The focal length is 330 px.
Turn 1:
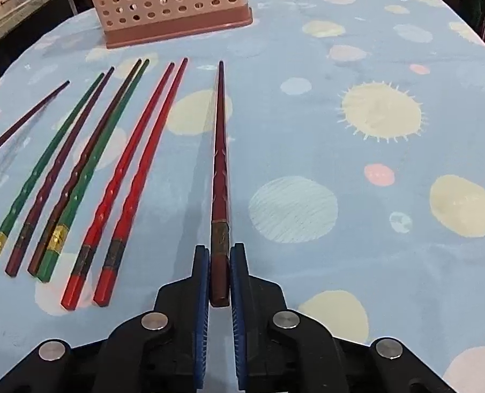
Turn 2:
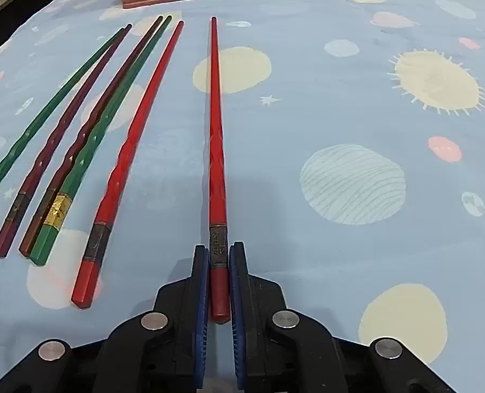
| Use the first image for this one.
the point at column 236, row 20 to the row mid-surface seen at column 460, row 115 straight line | 263 millimetres |
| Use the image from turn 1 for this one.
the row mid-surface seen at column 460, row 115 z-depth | 214 millimetres |
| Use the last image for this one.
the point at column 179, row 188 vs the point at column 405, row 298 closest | The point at column 405, row 298 |
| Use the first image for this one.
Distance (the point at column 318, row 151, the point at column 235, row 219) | 72 millimetres |
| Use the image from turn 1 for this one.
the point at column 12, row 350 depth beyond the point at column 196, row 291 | 57 millimetres |
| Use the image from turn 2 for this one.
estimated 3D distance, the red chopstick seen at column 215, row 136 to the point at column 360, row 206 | 81 millimetres |
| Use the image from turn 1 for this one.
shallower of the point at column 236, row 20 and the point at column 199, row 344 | The point at column 199, row 344 |
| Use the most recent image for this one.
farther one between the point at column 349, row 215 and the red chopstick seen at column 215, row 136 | The red chopstick seen at column 215, row 136 |
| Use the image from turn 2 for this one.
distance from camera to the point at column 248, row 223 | 142 millimetres |
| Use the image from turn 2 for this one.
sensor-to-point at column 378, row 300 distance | 115 millimetres |
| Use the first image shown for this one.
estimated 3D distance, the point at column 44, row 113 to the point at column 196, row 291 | 299 millimetres |
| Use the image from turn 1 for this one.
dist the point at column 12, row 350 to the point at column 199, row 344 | 155 millimetres |
